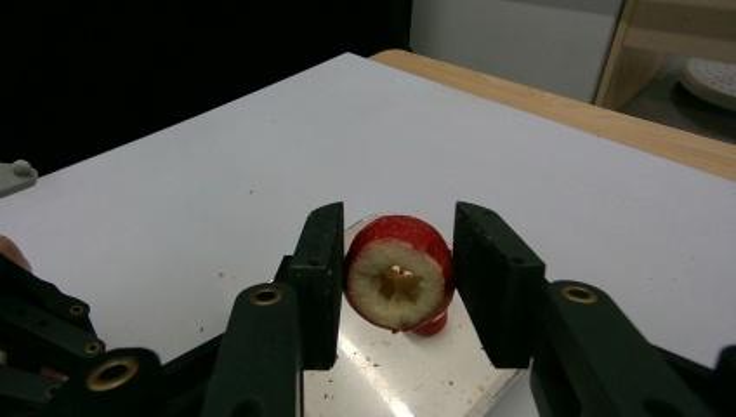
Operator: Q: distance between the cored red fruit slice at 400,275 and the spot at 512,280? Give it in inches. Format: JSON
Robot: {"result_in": 1.0}
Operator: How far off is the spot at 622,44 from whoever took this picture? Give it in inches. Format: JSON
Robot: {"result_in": 47.5}
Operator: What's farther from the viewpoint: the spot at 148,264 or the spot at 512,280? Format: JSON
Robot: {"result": "spot at 148,264"}
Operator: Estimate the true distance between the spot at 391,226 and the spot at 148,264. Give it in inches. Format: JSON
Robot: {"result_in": 11.7}
